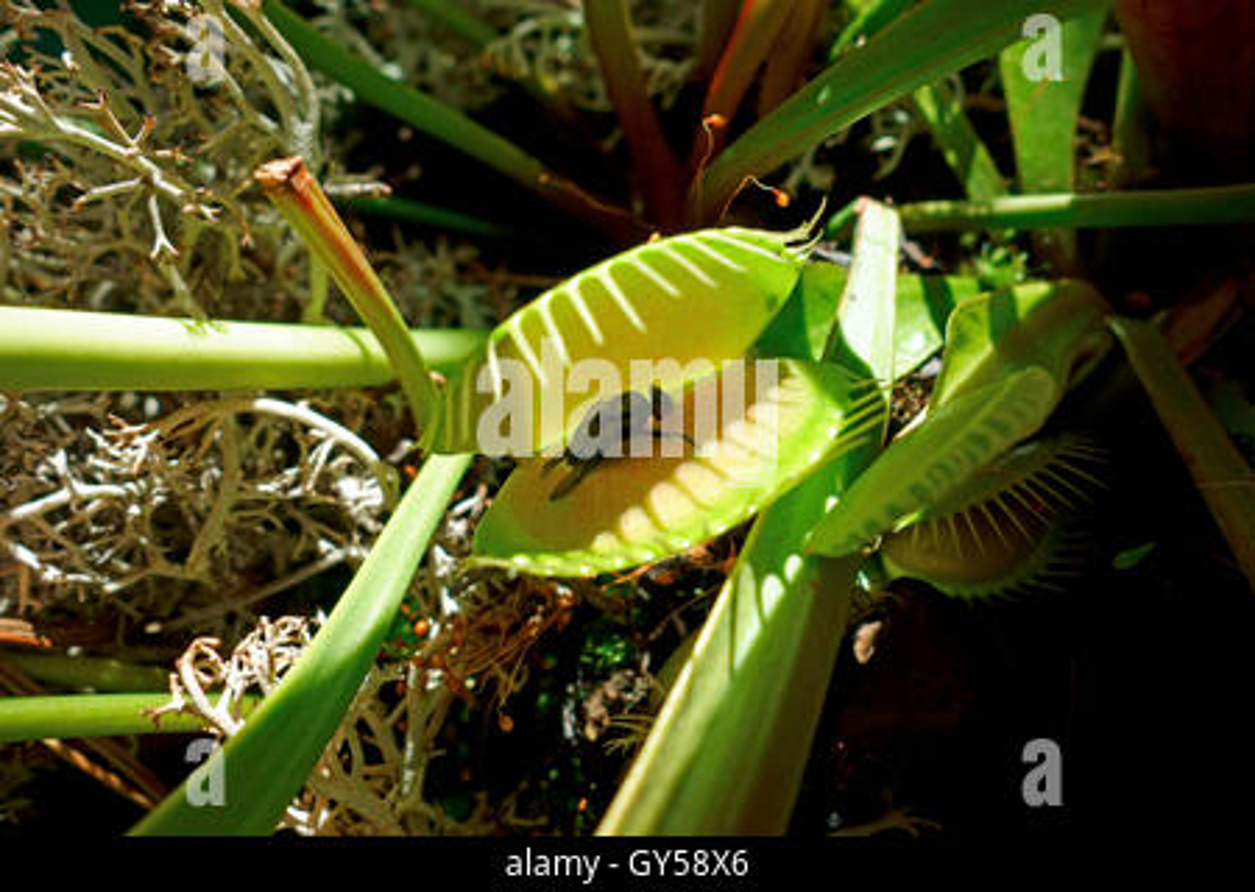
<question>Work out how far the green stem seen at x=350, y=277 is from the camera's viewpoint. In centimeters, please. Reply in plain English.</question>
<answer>The range from the camera to the green stem seen at x=350, y=277 is 7.3cm.</answer>
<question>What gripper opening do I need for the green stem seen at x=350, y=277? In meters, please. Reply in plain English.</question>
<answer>The green stem seen at x=350, y=277 measures 0.002m across.</answer>
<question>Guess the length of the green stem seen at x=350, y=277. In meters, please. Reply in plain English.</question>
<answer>Lengthwise, the green stem seen at x=350, y=277 comes in at around 0.016m.</answer>
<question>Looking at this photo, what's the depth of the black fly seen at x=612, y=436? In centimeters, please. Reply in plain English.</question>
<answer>Along the camera's viewing axis, the black fly seen at x=612, y=436 is 7.6cm out.</answer>
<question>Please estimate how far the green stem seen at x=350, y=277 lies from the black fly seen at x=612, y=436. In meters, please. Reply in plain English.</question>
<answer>From the green stem seen at x=350, y=277 to the black fly seen at x=612, y=436 it is 0.017m.</answer>
